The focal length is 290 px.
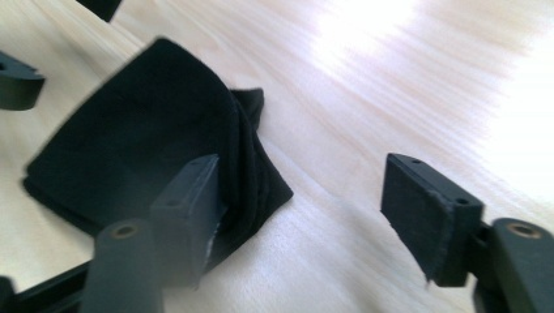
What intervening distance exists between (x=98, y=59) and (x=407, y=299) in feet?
0.701

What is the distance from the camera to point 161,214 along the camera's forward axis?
6.0 cm

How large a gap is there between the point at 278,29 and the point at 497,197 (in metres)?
0.165

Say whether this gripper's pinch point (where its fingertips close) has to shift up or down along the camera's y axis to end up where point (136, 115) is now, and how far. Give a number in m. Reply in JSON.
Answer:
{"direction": "up", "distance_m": 0.022}

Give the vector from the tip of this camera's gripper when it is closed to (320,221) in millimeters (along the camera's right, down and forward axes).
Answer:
(10, 21, 9)

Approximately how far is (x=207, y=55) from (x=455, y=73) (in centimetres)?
15.8

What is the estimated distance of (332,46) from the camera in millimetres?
191

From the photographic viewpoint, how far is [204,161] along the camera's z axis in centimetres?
8.4

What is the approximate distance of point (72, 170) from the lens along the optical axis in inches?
3.77

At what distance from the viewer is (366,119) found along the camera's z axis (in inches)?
6.07

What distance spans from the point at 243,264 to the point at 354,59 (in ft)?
0.467

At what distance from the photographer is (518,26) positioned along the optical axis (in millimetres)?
205

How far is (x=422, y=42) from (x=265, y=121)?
0.129m

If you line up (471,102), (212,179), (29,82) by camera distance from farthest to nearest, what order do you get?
1. (471,102)
2. (29,82)
3. (212,179)

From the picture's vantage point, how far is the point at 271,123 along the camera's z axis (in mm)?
152

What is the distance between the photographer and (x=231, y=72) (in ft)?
0.576

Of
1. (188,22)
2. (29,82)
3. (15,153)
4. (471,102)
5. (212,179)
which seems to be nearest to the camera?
(212,179)

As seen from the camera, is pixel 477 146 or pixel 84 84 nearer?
pixel 477 146

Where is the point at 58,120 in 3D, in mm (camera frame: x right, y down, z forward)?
(-118, -19, 152)

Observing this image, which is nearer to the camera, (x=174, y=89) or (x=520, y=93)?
(x=174, y=89)

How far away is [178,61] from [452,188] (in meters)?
0.103

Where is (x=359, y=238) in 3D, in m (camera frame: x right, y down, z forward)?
(0.034, 0.034, 0.117)

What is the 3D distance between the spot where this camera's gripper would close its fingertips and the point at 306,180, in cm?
2.1

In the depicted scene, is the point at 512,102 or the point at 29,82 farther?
the point at 512,102

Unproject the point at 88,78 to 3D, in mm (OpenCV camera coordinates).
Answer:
(-114, -47, 171)

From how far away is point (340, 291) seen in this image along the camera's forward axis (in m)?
0.106

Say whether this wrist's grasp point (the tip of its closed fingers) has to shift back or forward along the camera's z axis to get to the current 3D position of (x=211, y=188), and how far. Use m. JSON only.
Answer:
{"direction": "back", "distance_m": 0.033}
